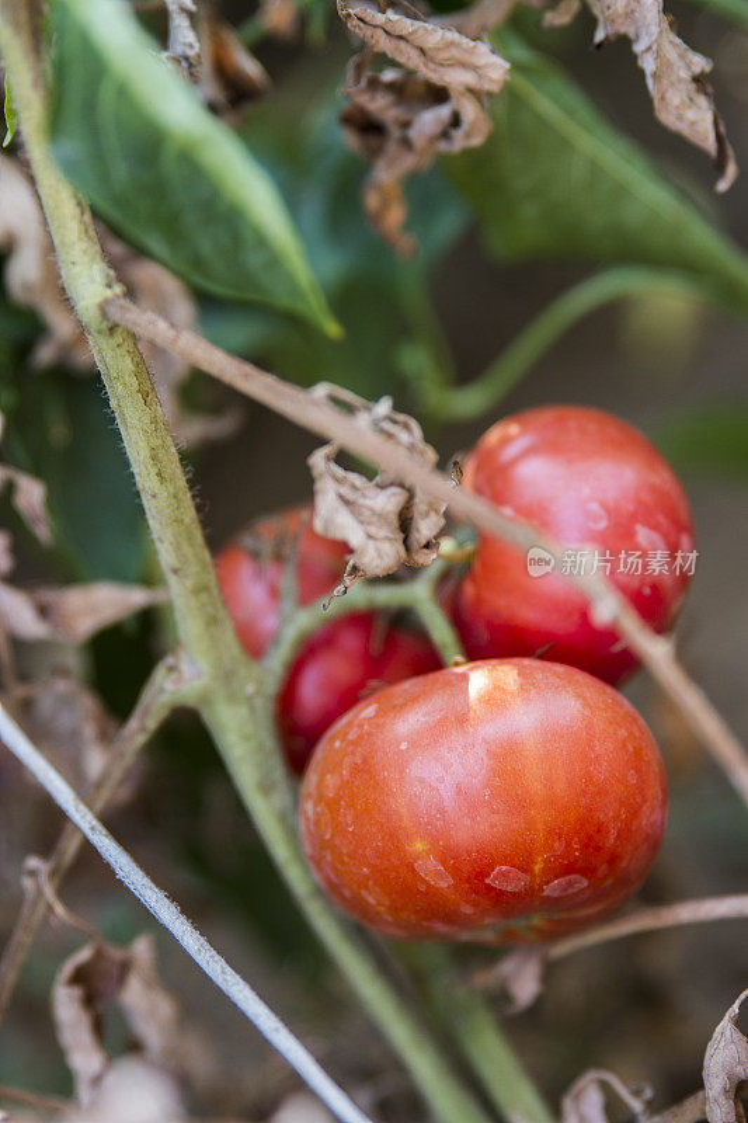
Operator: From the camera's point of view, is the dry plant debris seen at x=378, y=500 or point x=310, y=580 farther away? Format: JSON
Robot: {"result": "point x=310, y=580"}
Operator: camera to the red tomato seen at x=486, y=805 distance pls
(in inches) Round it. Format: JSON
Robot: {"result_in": 11}
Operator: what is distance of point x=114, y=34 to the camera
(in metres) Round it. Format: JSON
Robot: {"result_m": 0.27}
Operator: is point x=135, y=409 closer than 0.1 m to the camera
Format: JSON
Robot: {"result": false}
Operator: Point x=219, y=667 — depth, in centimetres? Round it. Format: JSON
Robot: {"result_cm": 33}
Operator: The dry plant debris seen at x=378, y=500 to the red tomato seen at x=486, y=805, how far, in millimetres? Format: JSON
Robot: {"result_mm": 58}
